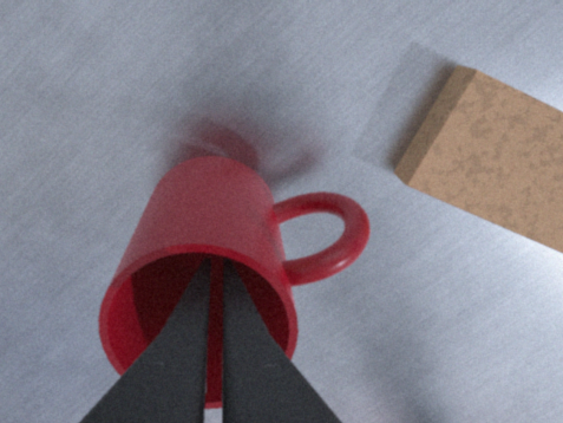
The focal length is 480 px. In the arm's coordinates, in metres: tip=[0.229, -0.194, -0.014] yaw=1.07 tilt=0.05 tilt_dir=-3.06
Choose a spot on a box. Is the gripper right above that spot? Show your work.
Box: at (511, 162)
Going straight down, the gripper lands at: (223, 189)
Error right in the picture ≈ 0.134 m
Error up in the picture ≈ 0.024 m
Picture right, in the arm's axes = (cos(yaw), sin(yaw)) = (cos(1.07), sin(1.07)) = (0.480, 0.877)
Picture up, in the arm's axes = (-sin(yaw), cos(yaw)) = (-0.877, 0.480)
Move = error right × picture right + error up × picture up = 0.134 × (0.480, 0.877) + 0.024 × (-0.877, 0.480) = (0.043, 0.129) m
Target = tip + move = (0.229, -0.194) + (0.043, 0.129) = (0.272, -0.065) m
Length of the move = √(0.043² + 0.129²) = 0.136 m
Lined up (within 0.02 m)? 0.136 ≥ 0.02, so no
